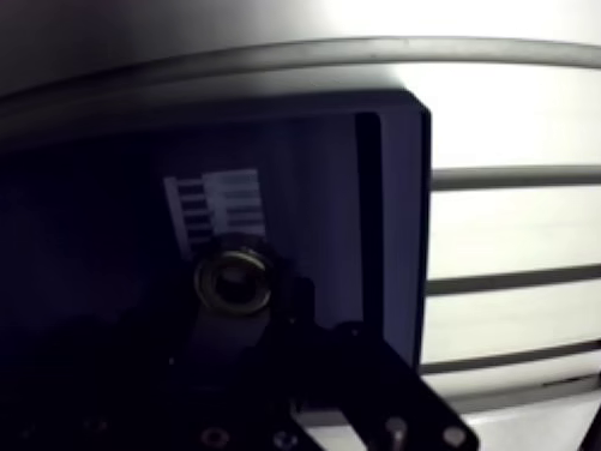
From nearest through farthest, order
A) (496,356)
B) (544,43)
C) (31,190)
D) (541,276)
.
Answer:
(544,43)
(31,190)
(541,276)
(496,356)

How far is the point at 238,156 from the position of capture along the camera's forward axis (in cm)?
16.1

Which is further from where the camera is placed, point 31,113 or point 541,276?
point 541,276

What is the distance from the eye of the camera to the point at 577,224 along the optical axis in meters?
0.175

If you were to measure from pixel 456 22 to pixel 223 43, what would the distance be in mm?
81

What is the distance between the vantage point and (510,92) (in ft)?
0.499

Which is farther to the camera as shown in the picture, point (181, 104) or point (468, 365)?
point (468, 365)

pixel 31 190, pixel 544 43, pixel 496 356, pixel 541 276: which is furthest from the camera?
pixel 496 356

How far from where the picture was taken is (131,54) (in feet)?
0.494

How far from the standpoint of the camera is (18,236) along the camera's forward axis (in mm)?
181

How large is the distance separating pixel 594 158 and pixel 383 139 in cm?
10.0

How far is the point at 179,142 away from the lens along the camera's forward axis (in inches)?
6.26

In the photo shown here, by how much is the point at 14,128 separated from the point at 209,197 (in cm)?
9.3

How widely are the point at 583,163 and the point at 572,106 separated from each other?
26 mm

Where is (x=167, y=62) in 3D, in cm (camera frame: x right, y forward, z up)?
(-4.9, 15.7, 6.0)

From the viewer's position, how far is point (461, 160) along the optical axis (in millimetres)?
165

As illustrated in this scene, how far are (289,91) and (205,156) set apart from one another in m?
0.038

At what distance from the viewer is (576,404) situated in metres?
0.210

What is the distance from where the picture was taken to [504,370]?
0.215 meters

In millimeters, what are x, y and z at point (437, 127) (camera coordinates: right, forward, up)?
(50, 160, 36)

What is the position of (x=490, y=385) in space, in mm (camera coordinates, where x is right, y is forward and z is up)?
(101, 220, -85)

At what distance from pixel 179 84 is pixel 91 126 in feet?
0.118

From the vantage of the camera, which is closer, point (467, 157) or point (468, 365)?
point (467, 157)
